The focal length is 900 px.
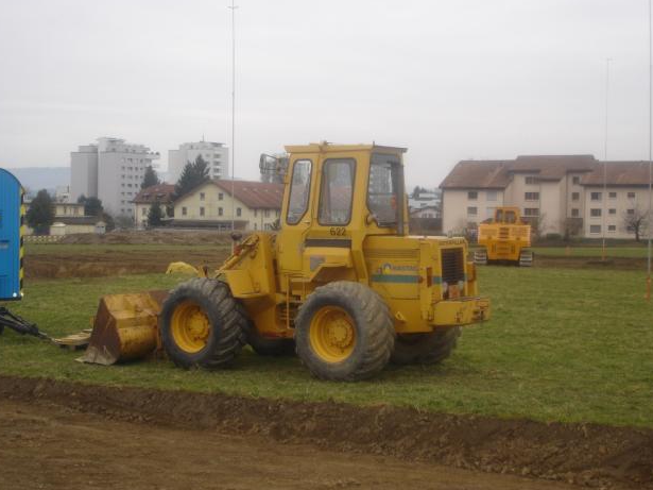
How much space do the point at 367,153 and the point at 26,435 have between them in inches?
208

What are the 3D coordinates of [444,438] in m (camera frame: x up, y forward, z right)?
(-1.85, 8.59, 1.13)

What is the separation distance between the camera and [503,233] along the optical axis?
130 ft

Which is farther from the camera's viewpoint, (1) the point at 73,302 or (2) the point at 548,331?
(1) the point at 73,302

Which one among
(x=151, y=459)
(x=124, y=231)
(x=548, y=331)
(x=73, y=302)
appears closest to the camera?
(x=151, y=459)

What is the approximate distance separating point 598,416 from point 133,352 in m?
6.44

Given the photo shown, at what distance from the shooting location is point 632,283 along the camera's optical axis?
28.4 m

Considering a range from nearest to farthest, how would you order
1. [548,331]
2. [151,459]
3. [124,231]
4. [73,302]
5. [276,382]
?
[151,459], [276,382], [548,331], [73,302], [124,231]

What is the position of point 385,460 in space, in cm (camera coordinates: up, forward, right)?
(-199, 827, 55)

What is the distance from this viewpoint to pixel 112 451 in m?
8.36

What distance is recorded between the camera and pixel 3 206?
590 inches

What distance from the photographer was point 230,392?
1025 cm

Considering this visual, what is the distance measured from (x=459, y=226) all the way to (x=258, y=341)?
55.5 meters

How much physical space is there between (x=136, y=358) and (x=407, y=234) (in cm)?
417

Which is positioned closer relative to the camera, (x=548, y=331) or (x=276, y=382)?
(x=276, y=382)

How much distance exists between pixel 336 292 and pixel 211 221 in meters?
51.1

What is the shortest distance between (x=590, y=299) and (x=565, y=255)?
27.6 metres

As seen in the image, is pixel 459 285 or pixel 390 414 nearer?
pixel 390 414

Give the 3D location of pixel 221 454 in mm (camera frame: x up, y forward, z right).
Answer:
(-1954, 8387, -982)

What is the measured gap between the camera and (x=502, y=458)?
26.5 ft

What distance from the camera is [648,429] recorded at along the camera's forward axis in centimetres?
823

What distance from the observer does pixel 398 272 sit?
11227 mm

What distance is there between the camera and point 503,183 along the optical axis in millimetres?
71733
